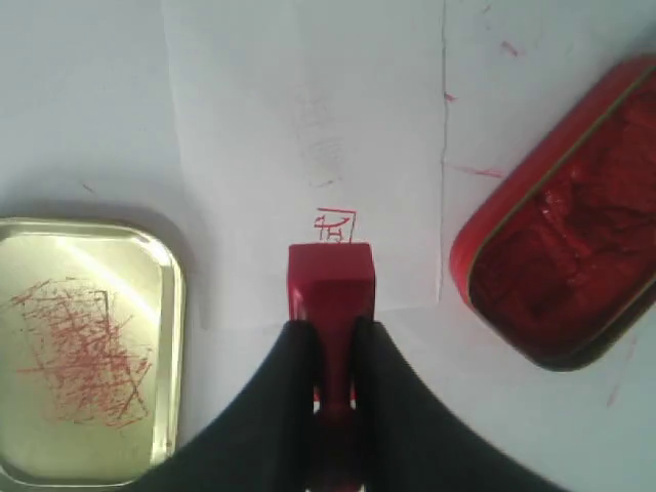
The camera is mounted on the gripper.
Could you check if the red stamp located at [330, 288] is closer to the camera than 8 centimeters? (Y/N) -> N
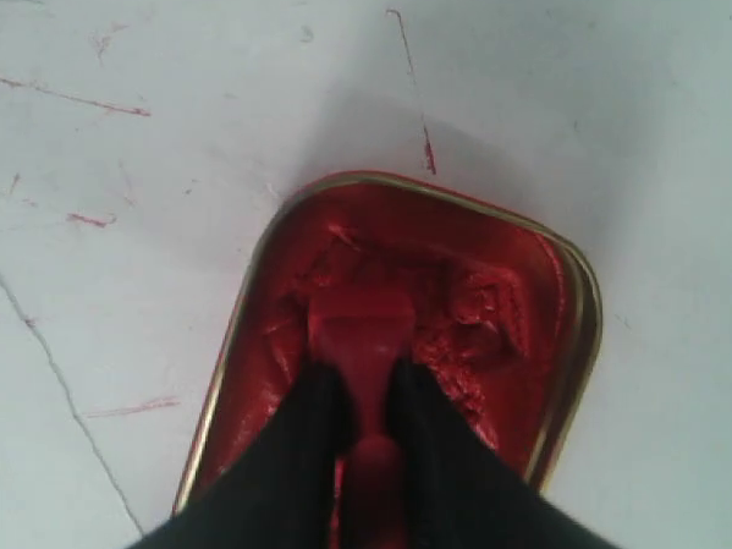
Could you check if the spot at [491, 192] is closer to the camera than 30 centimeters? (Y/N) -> Y
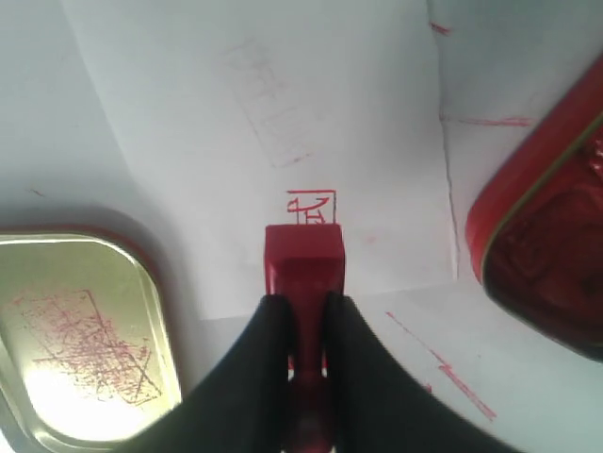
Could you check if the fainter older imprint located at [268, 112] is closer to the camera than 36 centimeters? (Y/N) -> Y
